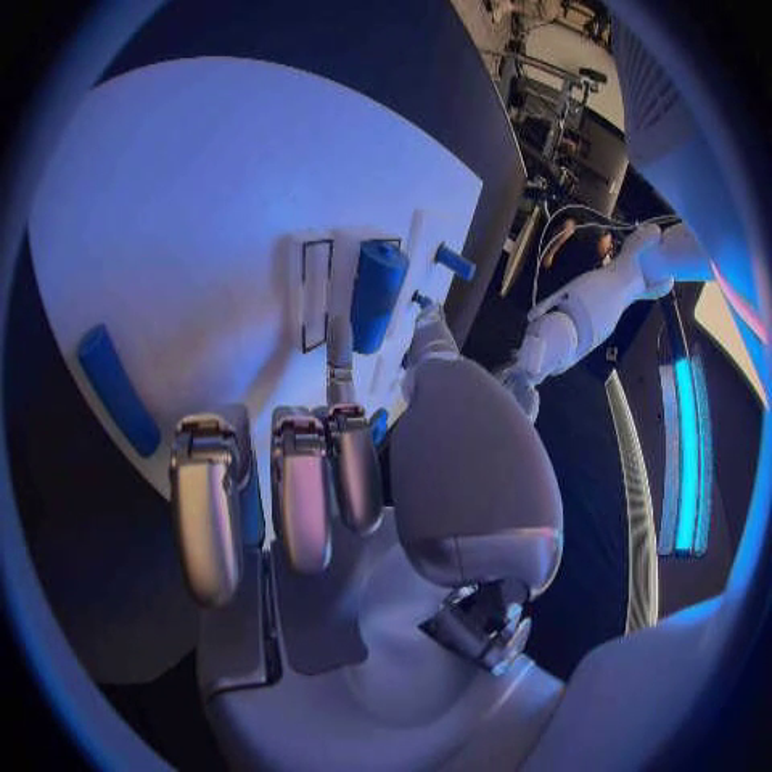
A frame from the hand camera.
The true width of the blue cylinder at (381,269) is 1.1 inches.
